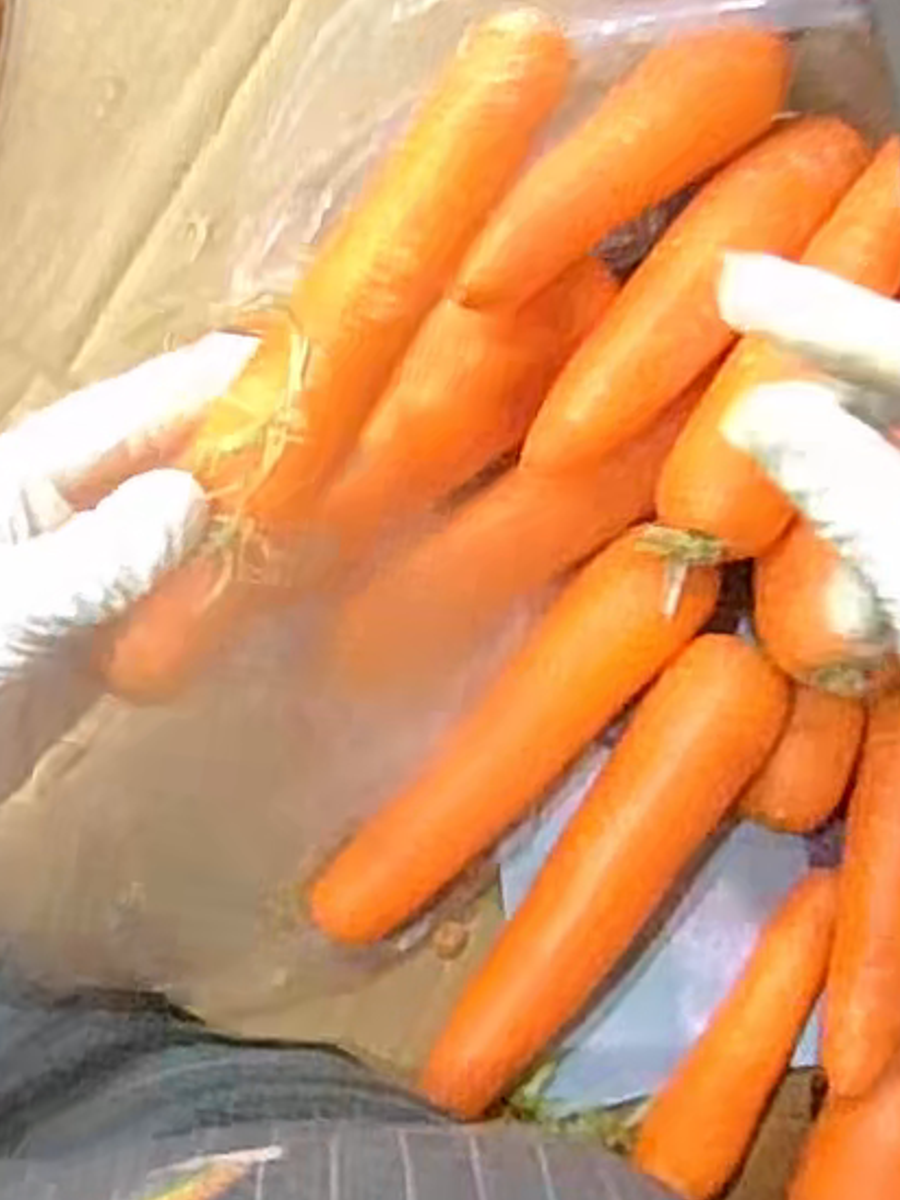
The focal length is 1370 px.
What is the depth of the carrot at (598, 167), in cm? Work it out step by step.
Opposite edges: (449, 292), (789, 52)
Actual size ≈ 12.2 cm
Apparent size = √((789 - 449)² + (292 - 52)²) = 416 px
Depth = focal length × actual size / apparent size = 1370 × 12.2 / 416 = 40.2 cm
